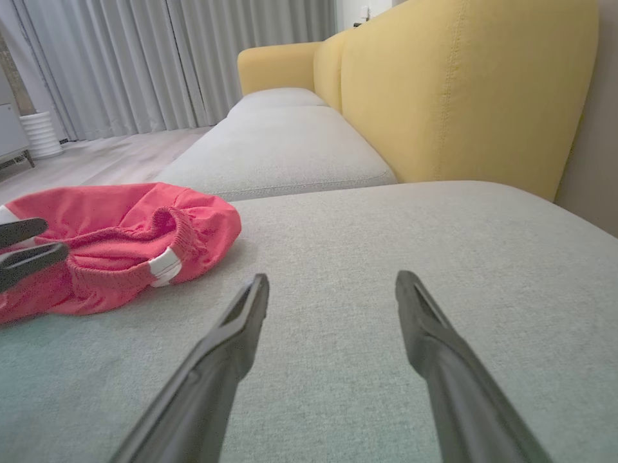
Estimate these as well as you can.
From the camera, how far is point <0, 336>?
The depth is 243 mm.
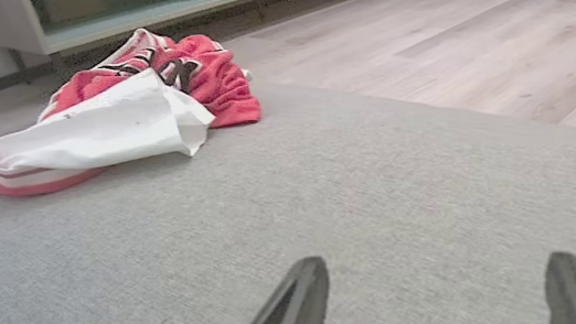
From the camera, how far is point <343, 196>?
The depth is 322 mm.
